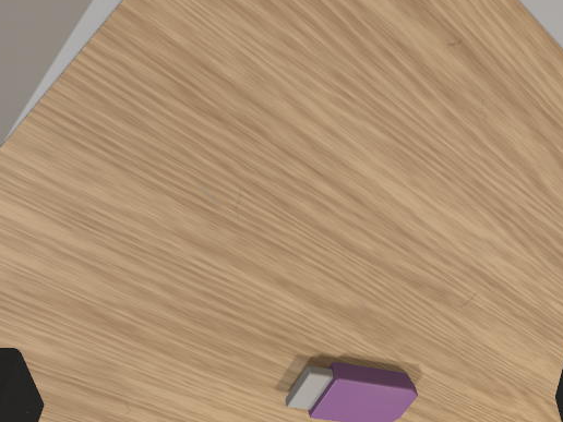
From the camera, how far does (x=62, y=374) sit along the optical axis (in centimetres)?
26.5

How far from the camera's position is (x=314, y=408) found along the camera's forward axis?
289 mm

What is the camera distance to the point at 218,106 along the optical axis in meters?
0.206

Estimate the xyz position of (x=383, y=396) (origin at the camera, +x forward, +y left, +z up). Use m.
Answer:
(0.290, -0.039, -0.072)

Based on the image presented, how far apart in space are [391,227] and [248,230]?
0.047m

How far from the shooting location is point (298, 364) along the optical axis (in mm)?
283

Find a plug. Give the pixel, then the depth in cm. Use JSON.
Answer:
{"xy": [352, 394], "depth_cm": 28.5}

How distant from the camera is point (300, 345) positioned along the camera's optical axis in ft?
0.904

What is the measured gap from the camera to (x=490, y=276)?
10.55 inches

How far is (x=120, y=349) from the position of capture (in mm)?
262

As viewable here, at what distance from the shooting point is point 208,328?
262mm

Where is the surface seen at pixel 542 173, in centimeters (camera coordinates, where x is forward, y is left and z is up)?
(24.0, -8.5, 1.2)
